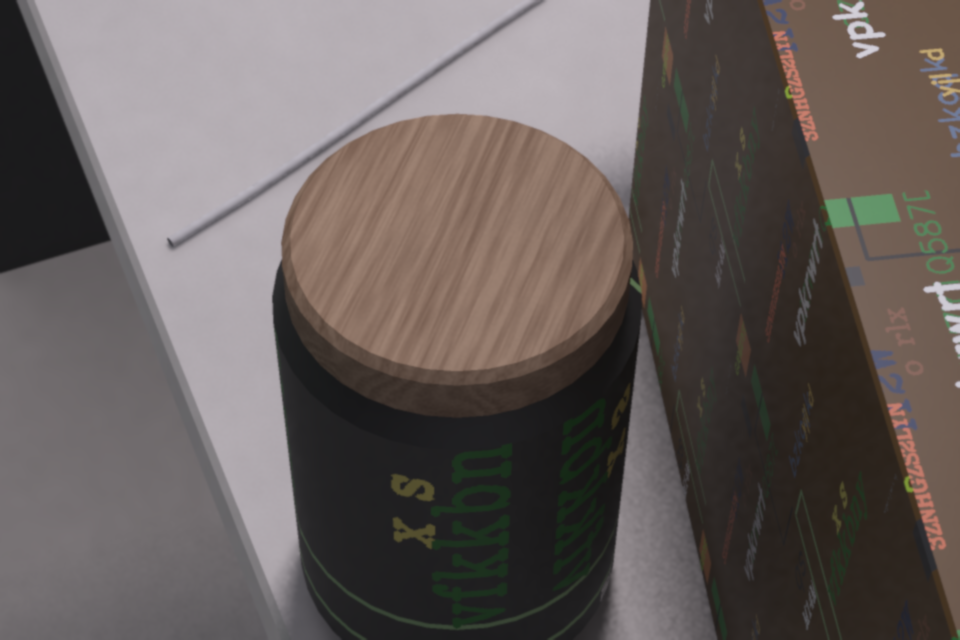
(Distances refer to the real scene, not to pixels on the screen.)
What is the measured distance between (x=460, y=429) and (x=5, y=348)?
3.406 feet

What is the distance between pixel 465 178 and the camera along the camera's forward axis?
43.9cm

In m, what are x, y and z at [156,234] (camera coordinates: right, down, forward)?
(-0.092, -0.024, 0.592)

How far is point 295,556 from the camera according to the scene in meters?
0.528

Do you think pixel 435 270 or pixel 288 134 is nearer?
pixel 435 270

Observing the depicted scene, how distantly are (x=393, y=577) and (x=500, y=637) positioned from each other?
3.5cm

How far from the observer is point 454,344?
412mm

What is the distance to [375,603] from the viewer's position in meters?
0.479

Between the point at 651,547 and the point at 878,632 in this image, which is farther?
the point at 651,547

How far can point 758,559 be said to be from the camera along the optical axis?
17.94 inches

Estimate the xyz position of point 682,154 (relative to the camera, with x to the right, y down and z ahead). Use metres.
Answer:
(0.048, -0.039, 0.496)

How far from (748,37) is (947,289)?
80 mm

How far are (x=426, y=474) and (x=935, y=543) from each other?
130 mm

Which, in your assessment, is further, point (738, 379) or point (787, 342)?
point (738, 379)

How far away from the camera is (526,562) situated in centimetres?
46.2

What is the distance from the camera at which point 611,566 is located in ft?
1.685

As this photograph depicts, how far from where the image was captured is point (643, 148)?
54.8 cm
